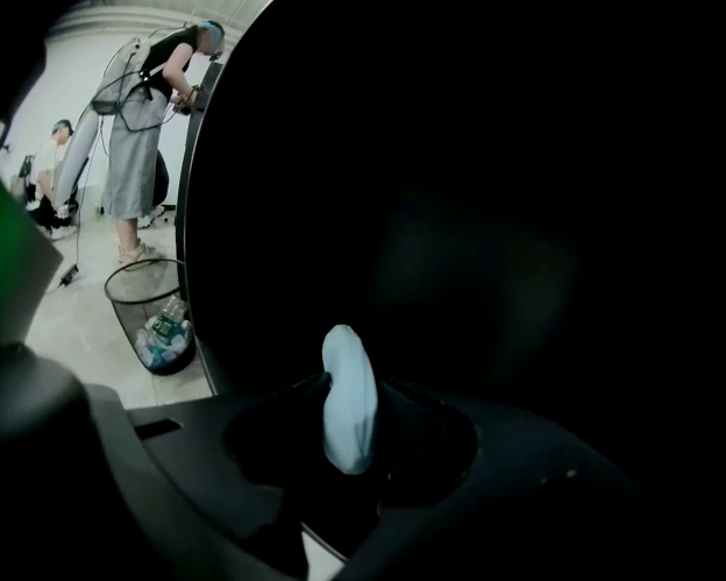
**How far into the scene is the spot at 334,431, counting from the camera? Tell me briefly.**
Looks like 74 mm.

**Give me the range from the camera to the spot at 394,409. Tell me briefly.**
Roughly 77 mm from the viewpoint.

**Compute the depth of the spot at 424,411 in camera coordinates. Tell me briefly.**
About 55 mm from the camera.

